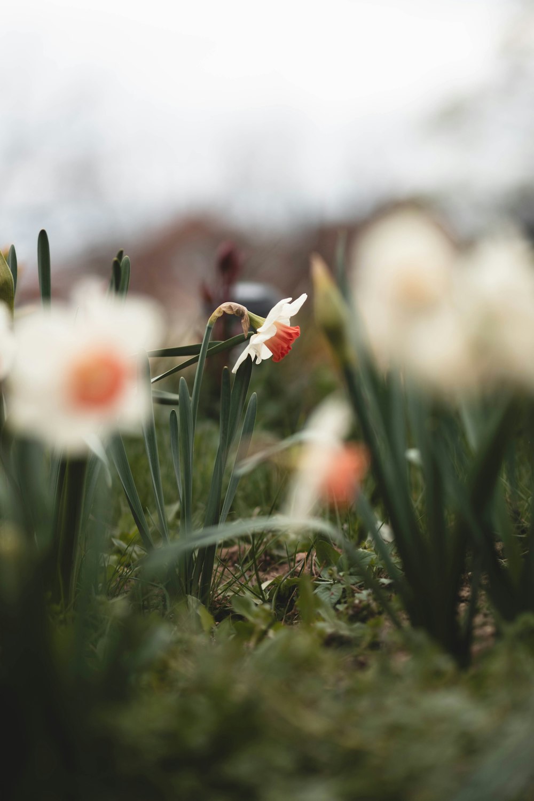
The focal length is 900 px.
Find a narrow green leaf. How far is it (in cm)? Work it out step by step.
Location: (222, 464)
Edge pixels: (203, 602), (248, 359)
Size in pixels = sqrt((248 - 203)^2 + (602 - 359)^2) = 247 px
True size ≈ 17.2 cm
Depth = focal length * true size / size in pixels = 900 * 17.2 / 247 = 62.7 cm
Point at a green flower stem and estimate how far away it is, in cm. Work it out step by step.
Location: (69, 530)
Edge pixels: (62, 605), (77, 458)
Size in pixels = sqrt((77 - 62)^2 + (605 - 458)^2) = 148 px
True size ≈ 9.1 cm
Depth = focal length * true size / size in pixels = 900 * 9.1 / 148 = 55.3 cm
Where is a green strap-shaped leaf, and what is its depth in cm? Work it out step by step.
Location: (185, 480)
Edge pixels: (183, 377), (190, 594)
Size in pixels = sqrt((190 - 183)^2 + (594 - 377)^2) = 217 px
True size ≈ 15.0 cm
Depth = focal length * true size / size in pixels = 900 * 15.0 / 217 = 62.2 cm
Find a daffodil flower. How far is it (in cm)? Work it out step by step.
Location: (81, 369)
Edge pixels: (31, 435), (135, 299)
Size in pixels = sqrt((135 - 31)^2 + (435 - 299)^2) = 171 px
True size ≈ 8.1 cm
Depth = focal length * true size / size in pixels = 900 * 8.1 / 171 = 42.6 cm
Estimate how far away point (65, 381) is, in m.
0.42
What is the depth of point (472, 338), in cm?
44.3
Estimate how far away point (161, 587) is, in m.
0.62
